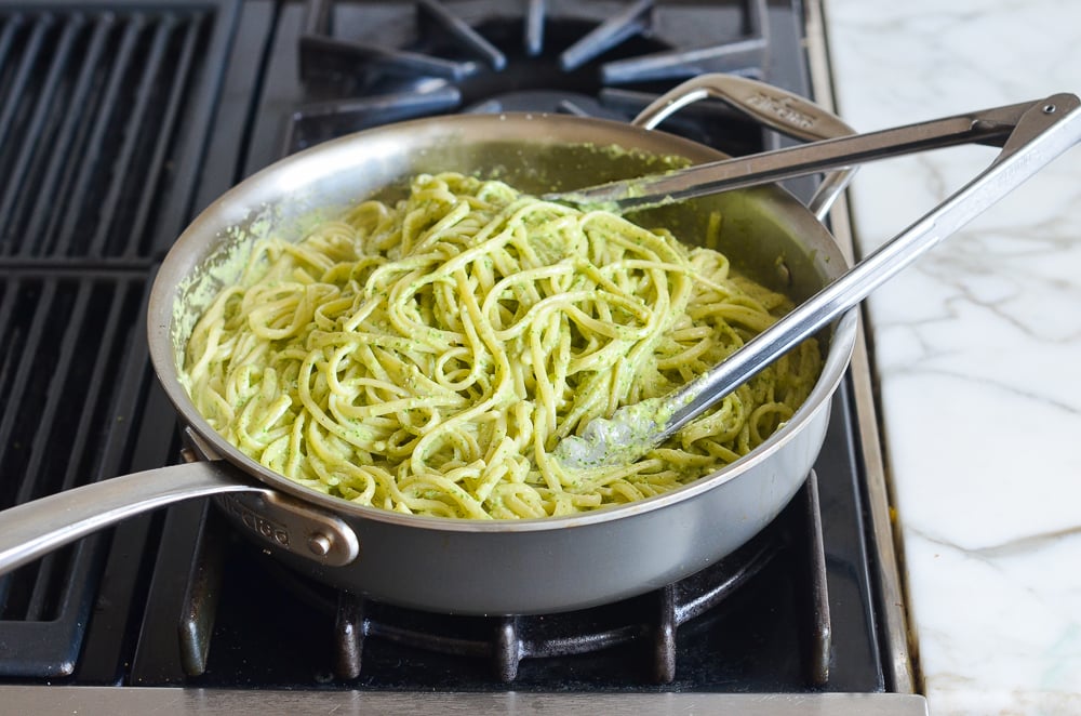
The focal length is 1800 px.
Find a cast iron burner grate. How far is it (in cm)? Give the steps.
Position in the image: (546, 630)
Edges: (184, 640), (822, 597)
Apparent span = √((822 − 184)² + (640 − 597)²) = 639 px
Real span ≈ 25.4 cm
Depth = focal length × real span / apparent span = 1800 × 25.4 / 639 = 71.5 cm
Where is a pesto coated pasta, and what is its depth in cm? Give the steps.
Position in the image: (479, 355)
Edges: (185, 355), (816, 350)
Apparent span = √((816 − 185)² + (355 − 350)²) = 631 px
Real span ≈ 27.4 cm
Depth = focal length × real span / apparent span = 1800 × 27.4 / 631 = 78.2 cm
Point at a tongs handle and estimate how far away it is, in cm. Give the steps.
Position in the image: (809, 160)
Edges: (562, 199), (1059, 104)
Apparent span = √((1059 − 562)² + (199 − 104)²) = 506 px
Real span ≈ 21.9 cm
Depth = focal length × real span / apparent span = 1800 × 21.9 / 506 = 77.9 cm
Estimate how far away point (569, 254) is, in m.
0.81
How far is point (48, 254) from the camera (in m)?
0.91
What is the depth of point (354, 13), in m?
1.03
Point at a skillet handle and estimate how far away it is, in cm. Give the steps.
Position in the image: (763, 113)
Edges: (679, 84), (854, 167)
Apparent span = √((854 − 679)² + (167 − 84)²) = 194 px
Real span ≈ 8.8 cm
Depth = focal length × real span / apparent span = 1800 × 8.8 / 194 = 81.6 cm
